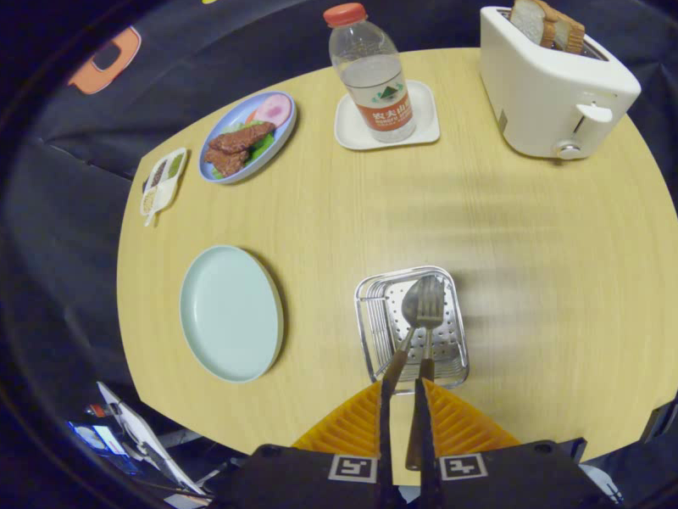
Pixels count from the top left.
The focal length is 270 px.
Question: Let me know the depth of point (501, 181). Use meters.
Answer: 0.267

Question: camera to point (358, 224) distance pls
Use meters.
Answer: 0.326

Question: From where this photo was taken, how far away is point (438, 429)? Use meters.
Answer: 0.080

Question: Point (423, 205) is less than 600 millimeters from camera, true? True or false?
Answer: True.

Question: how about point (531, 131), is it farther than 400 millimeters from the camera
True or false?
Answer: False.

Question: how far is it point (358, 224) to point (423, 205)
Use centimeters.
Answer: 8.1

